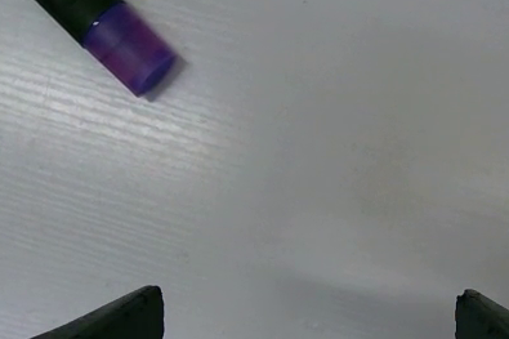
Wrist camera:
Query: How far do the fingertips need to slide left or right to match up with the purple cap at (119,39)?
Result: 8.5 centimetres to the left
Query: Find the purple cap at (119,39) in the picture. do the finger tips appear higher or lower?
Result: lower
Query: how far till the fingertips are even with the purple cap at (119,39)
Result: 12.3 centimetres
